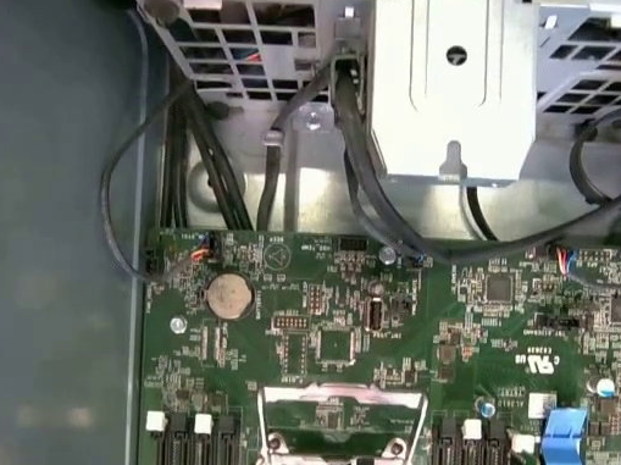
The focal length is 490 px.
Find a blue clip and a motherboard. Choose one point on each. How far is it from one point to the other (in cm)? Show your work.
Blue clip: pixel (563, 435), depth ≈ 21.8 cm
Motherboard: pixel (522, 400), depth ≈ 22.1 cm
Offset in the image plane ≈ 2.3 cm
Depth offset = 22.1 − 21.8 = 0.3 cm
Distance = √(offset in the image plane² + depth offset²) = √(2.3² + 0.3²) = 2.3 cm
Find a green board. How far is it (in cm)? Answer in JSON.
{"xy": [465, 337], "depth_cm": 22.2}
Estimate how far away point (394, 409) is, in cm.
22.1
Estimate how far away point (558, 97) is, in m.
0.209
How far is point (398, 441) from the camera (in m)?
0.219
